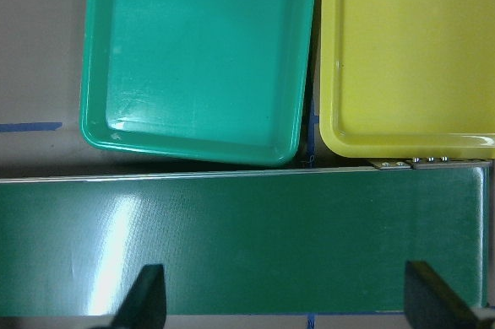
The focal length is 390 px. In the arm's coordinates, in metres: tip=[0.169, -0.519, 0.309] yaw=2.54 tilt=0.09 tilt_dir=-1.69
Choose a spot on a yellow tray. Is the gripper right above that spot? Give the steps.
Yellow tray: at (421, 47)
Spot straight below the gripper: (275, 179)
Gap right in the image ~ 0.171 m
Gap up in the image ~ 0.140 m
Image right, in the arm's axes = (cos(yaw), sin(yaw)) = (cos(2.54), sin(2.54)) = (-0.824, 0.566)
Image up, in the arm's axes = (-sin(yaw), cos(yaw)) = (-0.566, -0.824)
Move = gap right * image right + gap up * image up = 0.171 * (-0.824, 0.566) + 0.140 * (-0.566, -0.824) = (-0.220, -0.019) m
Goal = tip + move = (0.169, -0.519) + (-0.220, -0.019) = (-0.051, -0.538) m
Length of the move = sqrt((-0.220)**2 + (-0.019)**2) = 0.221 m
Lined up (within 0.02 m)? 0.221 >= 0.02, so no
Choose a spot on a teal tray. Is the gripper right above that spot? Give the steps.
Teal tray: at (201, 12)
Spot straight below the gripper: (275, 179)
Gap right in the image ~ -0.081 m
Gap up in the image ~ 0.189 m
Image right, in the arm's axes = (cos(yaw), sin(yaw)) = (cos(2.54), sin(2.54)) = (-0.824, 0.566)
Image up, in the arm's axes = (-sin(yaw), cos(yaw)) = (-0.566, -0.824)
Move = gap right * image right + gap up * image up = -0.081 * (-0.824, 0.566) + 0.189 * (-0.566, -0.824) = (-0.040, -0.202) m
Goal = tip + move = (0.169, -0.519) + (-0.040, -0.202) = (0.129, -0.721) m
Length of the move = sqrt((-0.040)**2 + (-0.202)**2) = 0.206 m
Lined up (within 0.02 m)? 0.206 >= 0.02, so no
